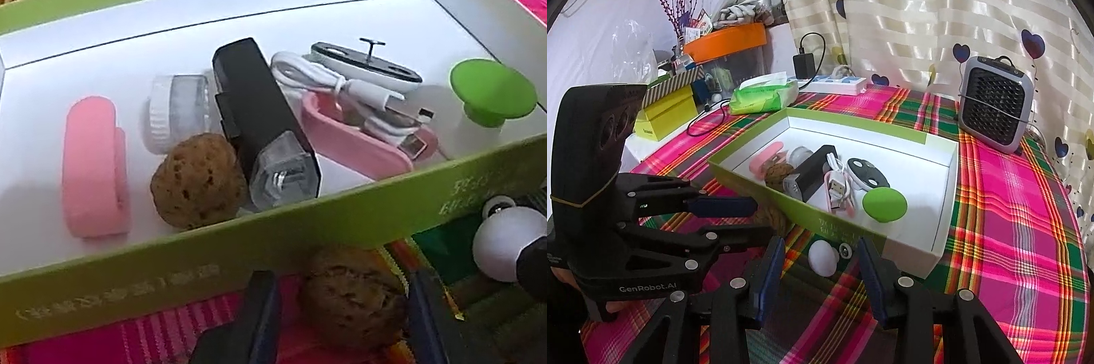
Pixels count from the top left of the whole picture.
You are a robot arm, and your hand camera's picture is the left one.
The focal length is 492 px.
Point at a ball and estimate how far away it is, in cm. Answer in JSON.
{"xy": [506, 244], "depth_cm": 14.0}
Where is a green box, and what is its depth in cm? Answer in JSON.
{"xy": [87, 292], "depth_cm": 11.0}
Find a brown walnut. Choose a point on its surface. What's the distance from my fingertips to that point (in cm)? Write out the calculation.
Where the fingertips would meet: at (342, 286), depth ≈ 13.1 cm
Brown walnut: at (354, 314), depth ≈ 11.8 cm
Ahead = object depth − fingertip depth = 11.8 − 13.1 = -1.3 cm
Right of the fingertips ≈ 0.3 cm
Down from the fingertips ≈ 0.4 cm
Distance = √(ahead² + right² + down²) = √((-1.3)² + 0.3² + 0.4²) = 1.4 cm
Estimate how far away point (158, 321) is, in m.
0.130
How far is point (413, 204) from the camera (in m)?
0.143
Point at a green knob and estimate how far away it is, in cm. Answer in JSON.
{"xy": [492, 91], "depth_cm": 17.1}
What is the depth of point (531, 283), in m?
0.112
